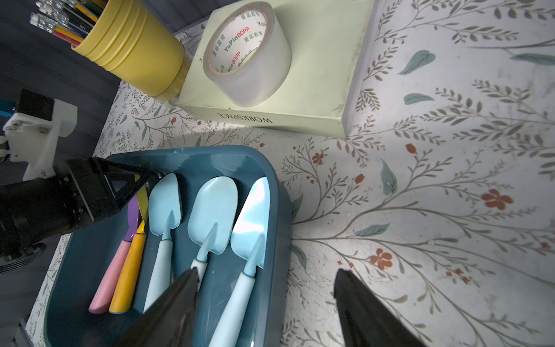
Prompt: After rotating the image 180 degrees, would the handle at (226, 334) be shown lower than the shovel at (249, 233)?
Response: no

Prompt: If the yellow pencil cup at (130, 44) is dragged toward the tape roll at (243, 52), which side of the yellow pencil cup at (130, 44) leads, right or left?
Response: right

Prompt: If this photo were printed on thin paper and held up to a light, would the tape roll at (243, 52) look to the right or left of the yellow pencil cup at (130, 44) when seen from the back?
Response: left

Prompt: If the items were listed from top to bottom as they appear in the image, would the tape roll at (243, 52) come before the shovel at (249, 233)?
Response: yes

